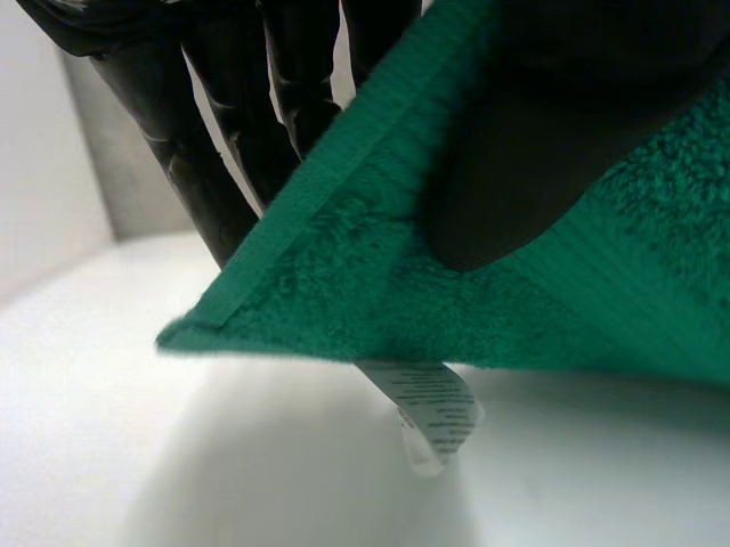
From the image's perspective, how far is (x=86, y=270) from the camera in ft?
1.72

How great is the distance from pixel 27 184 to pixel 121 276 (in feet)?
0.47

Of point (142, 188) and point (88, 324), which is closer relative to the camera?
point (88, 324)

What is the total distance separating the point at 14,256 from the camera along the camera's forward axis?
45.4 cm

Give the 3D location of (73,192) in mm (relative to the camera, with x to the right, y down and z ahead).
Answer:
(-370, -108, 562)

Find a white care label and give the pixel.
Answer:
[439, 416]

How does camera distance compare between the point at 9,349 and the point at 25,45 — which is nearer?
the point at 9,349

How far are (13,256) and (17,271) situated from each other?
0.051ft

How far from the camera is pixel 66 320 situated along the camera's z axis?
386 millimetres

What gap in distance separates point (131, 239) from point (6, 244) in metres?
0.20

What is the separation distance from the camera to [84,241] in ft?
1.86

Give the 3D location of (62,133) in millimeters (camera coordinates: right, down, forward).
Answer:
(-380, -180, 555)

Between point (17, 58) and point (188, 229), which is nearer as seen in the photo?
point (17, 58)

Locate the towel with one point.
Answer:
(456,296)

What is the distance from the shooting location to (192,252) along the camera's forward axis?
1.811 feet

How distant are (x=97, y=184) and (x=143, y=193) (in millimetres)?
58

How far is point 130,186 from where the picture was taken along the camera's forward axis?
63.2cm

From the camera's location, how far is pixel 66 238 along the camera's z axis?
0.53m

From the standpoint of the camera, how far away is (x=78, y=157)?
1.900 ft
